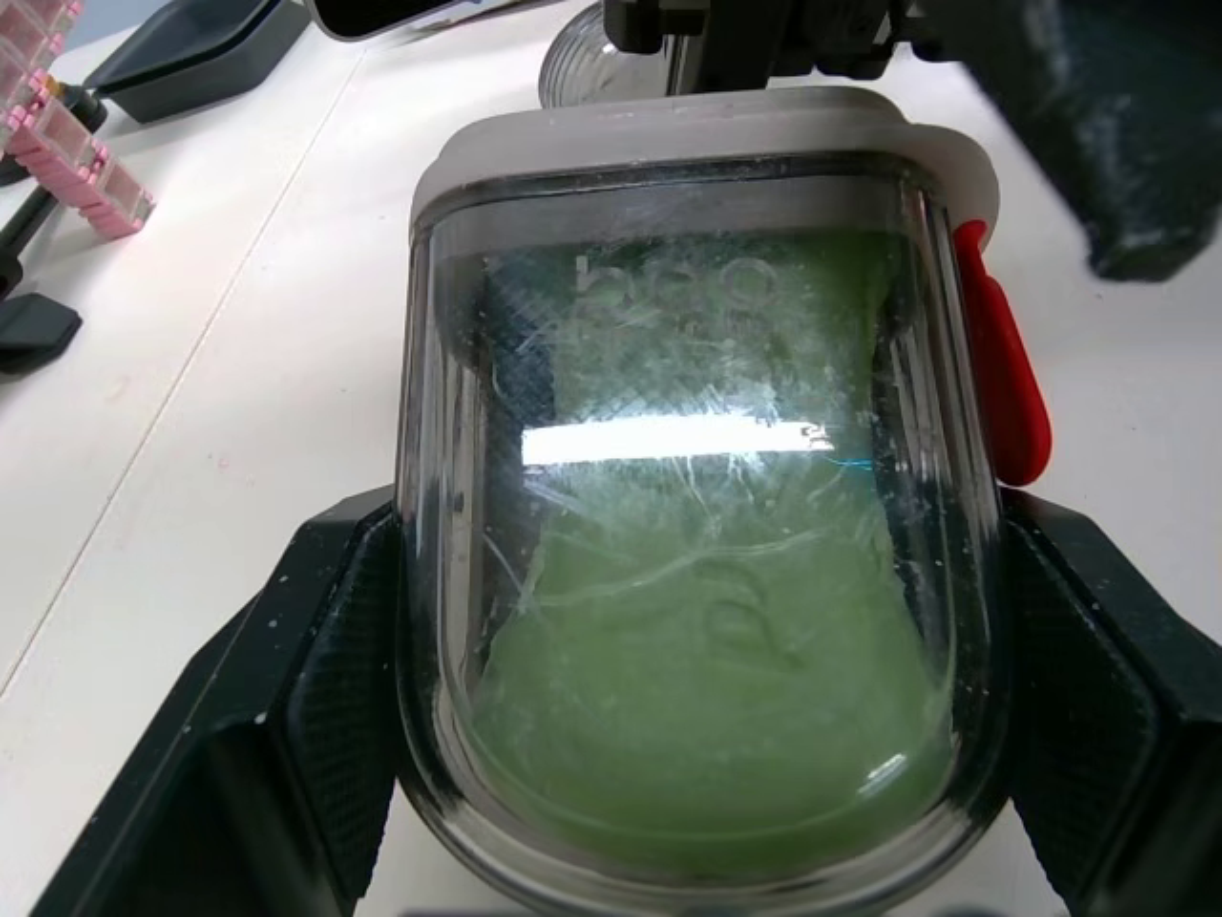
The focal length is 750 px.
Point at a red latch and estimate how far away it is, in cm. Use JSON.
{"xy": [1003, 383], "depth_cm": 8.6}
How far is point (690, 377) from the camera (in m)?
0.077
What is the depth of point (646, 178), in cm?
8.0
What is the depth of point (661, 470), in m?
0.075
